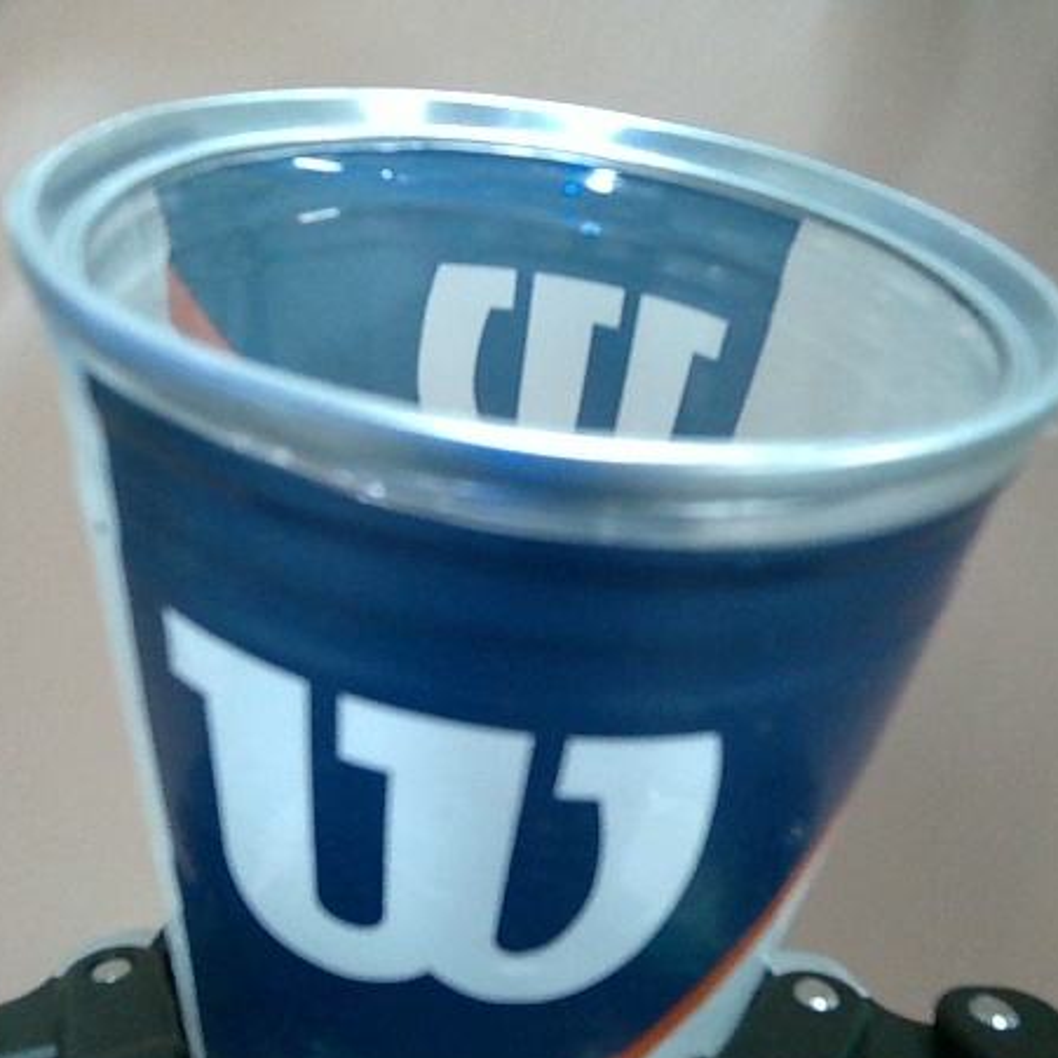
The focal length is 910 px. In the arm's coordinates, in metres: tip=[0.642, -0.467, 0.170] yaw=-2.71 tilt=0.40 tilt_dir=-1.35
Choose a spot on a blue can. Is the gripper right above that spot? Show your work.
Blue can: pixel (533, 681)
Spot straight below the gripper: (459, 916)
Error right in the picture ≈ 0.004 m
Error up in the picture ≈ 0.023 m
Picture right, in the arm's axes = (cos(yaw), sin(yaw)) = (cos(-2.71), sin(-2.71)) = (-0.908, -0.418)
Picture up, in the arm's axes = (-sin(yaw), cos(yaw)) = (0.418, -0.908)
Move = error right × picture right + error up × picture up = 0.004 × (-0.908, -0.418) + 0.023 × (0.418, -0.908) = (0.006, -0.023) m
Target = tip + move = (0.642, -0.467) + (0.006, -0.023) = (0.648, -0.490) m
Length of the move = √(0.006² + (-0.023)²) = 0.024 m
Lined up (within 0.02 m)? 0.024 ≥ 0.02, so no
